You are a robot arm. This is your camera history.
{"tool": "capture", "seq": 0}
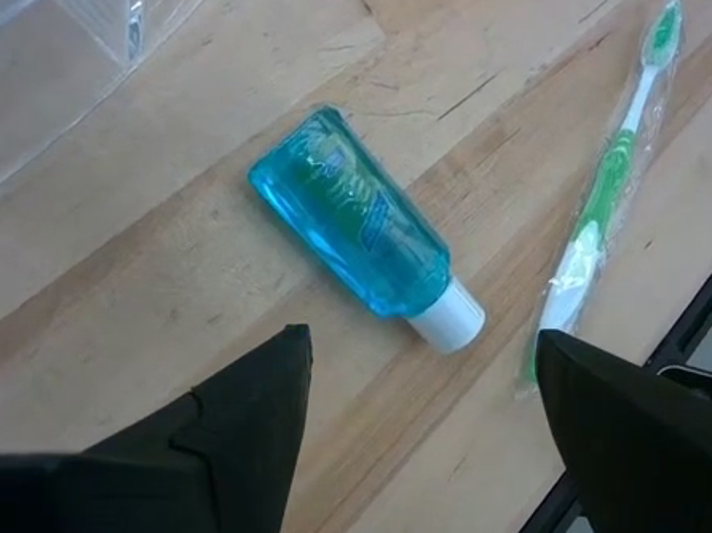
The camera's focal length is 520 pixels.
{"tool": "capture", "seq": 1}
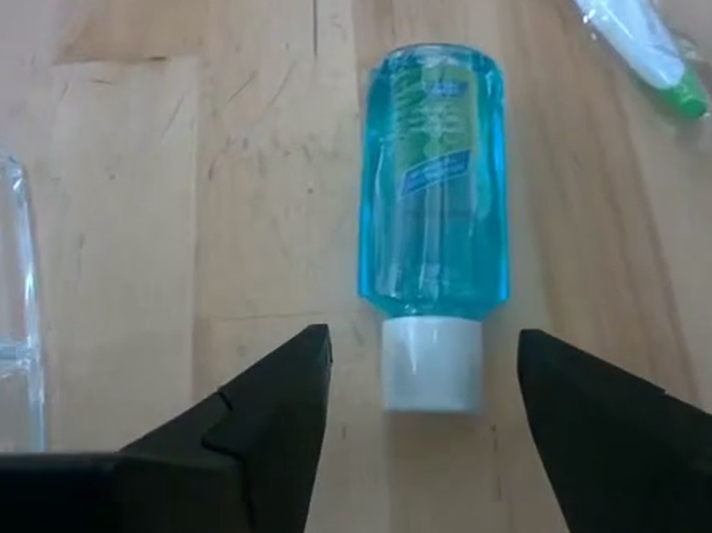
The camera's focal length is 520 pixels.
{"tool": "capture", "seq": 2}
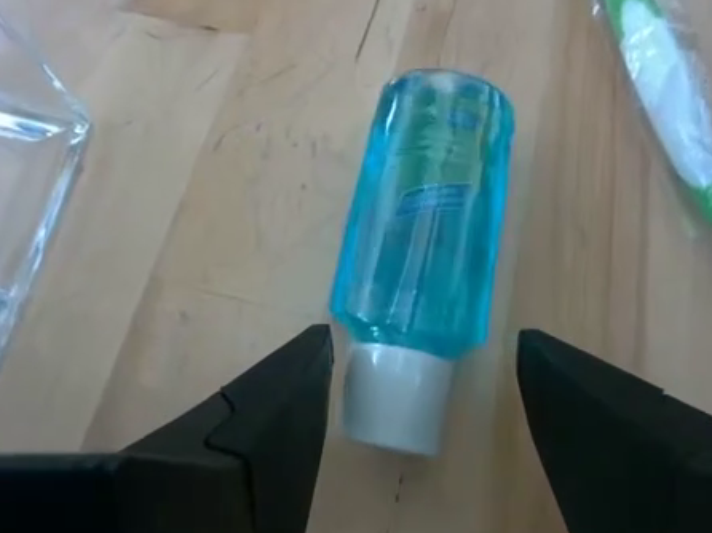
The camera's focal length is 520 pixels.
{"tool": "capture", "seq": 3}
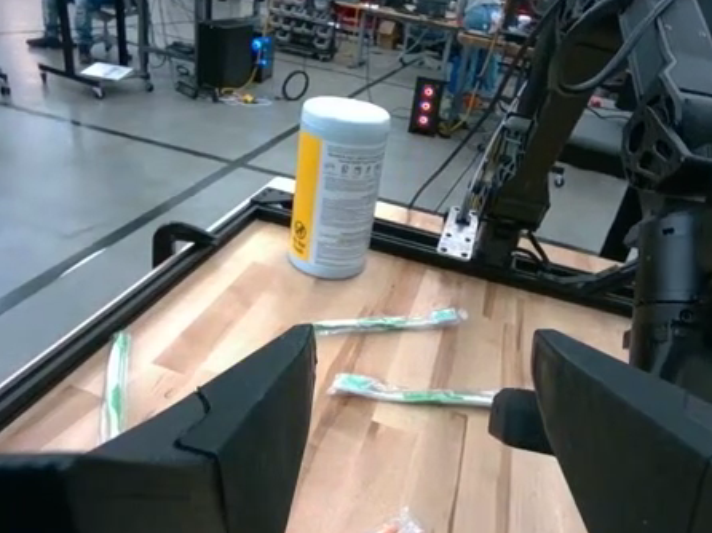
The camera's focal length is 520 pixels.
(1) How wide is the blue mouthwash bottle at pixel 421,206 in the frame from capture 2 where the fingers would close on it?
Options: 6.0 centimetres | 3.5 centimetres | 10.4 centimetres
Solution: 3.5 centimetres
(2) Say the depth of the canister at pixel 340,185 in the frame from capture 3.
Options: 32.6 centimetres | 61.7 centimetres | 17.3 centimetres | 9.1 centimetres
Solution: 61.7 centimetres
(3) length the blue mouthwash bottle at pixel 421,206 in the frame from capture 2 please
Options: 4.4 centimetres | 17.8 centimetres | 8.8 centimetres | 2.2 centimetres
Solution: 8.8 centimetres
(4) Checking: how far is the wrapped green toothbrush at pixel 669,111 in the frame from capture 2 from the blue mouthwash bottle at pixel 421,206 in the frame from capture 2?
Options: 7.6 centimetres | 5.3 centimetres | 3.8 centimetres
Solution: 7.6 centimetres
